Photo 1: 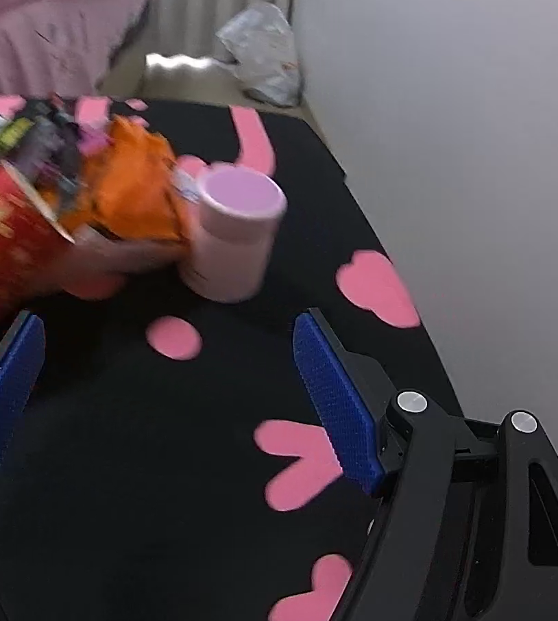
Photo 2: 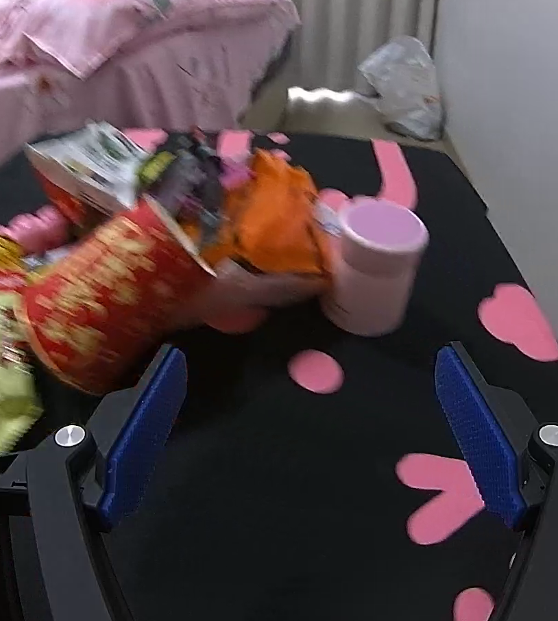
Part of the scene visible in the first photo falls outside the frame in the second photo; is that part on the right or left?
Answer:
right
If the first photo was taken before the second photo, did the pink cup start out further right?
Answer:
no
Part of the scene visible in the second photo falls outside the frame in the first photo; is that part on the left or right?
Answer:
left
